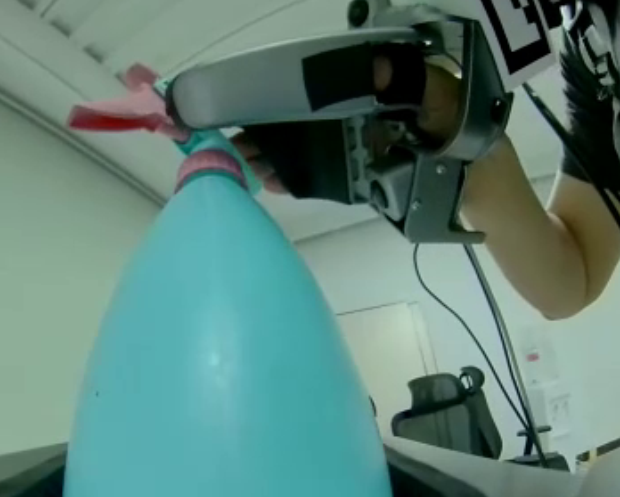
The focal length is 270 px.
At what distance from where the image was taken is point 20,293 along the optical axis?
26.18 inches

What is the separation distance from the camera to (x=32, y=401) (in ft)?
1.799

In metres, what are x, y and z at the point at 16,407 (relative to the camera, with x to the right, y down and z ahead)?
(-1.029, 0.541, 0.477)

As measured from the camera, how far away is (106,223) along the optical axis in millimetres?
1272

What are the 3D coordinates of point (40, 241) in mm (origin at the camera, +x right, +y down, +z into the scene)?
(-1170, -101, 828)

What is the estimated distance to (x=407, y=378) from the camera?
6.586 ft

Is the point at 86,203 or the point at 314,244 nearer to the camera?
the point at 86,203

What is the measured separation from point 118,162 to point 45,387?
4.736ft

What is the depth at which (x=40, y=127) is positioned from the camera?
0.968 meters

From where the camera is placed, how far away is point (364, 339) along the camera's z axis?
7.499 ft

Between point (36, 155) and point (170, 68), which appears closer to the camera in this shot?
point (36, 155)

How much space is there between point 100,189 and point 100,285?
0.624 meters

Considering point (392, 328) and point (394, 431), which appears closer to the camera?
point (394, 431)

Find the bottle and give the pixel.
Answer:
(230,439)

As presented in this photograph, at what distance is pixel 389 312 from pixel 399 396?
2.328 ft

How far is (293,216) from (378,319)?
1.457 metres

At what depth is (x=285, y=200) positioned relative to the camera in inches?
112.05

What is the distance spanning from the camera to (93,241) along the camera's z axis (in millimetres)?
1142
